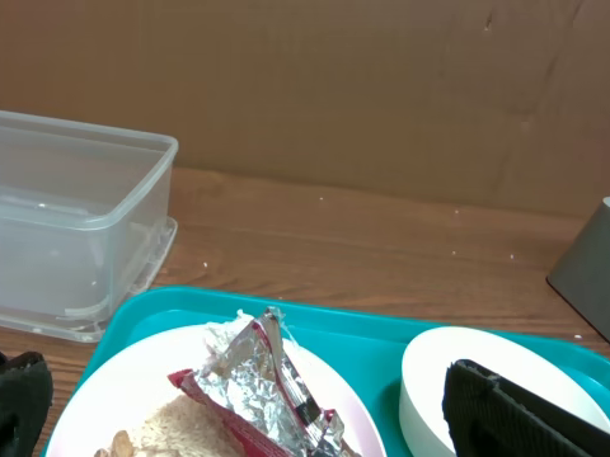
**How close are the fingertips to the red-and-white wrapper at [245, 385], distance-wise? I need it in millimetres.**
~137 millimetres

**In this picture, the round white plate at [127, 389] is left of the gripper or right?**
Left

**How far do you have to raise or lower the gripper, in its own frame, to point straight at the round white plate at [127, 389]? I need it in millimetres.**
Down: 139 millimetres

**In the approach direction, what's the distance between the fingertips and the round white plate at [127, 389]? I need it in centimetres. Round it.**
~12 centimetres

